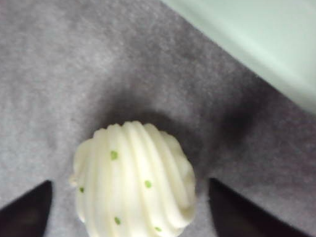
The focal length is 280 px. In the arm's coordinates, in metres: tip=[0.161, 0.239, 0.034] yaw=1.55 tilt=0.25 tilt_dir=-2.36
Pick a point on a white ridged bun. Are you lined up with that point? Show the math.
White ridged bun: at (134, 187)
Spot straight below the gripper: (131, 188)
Gap right in the picture ≈ 0.004 m
Gap up in the picture ≈ 0.009 m
Picture right, in the arm's axes = (cos(yaw), sin(yaw)) = (cos(1.55), sin(1.55)) = (0.021, 1.000)
Picture up, in the arm's axes = (-sin(yaw), cos(yaw)) = (-1.000, 0.021)
Move = gap right · picture right + gap up · picture up = 0.004 · (0.021, 1.000) + 0.009 · (-1.000, 0.021) = (-0.009, 0.004) m
Goal = tip + move = (0.161, 0.239) + (-0.009, 0.004) = (0.152, 0.243) m
Distance to move = √((-0.009)² + 0.004²) = 0.010 m
Lined up (within 0.02 m)? 0.010 < 0.02, so yes
